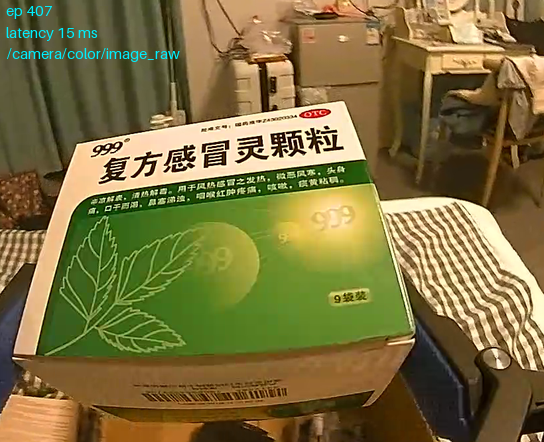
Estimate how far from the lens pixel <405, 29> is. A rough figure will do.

The camera is 186 cm from pixel <405, 29>.

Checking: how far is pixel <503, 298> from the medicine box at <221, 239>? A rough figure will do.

Roughly 53 cm.

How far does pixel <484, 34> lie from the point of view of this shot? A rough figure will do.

I'd say 182 cm.

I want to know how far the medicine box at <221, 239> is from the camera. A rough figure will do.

About 9 cm from the camera.

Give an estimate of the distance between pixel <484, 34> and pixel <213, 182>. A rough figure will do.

They're about 228 cm apart.

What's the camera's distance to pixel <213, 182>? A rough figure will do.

It's 10 cm away.

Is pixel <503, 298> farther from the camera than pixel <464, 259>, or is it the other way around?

Pixel <464, 259>, by depth.

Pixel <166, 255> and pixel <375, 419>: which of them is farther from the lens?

Looks like pixel <375, 419>.

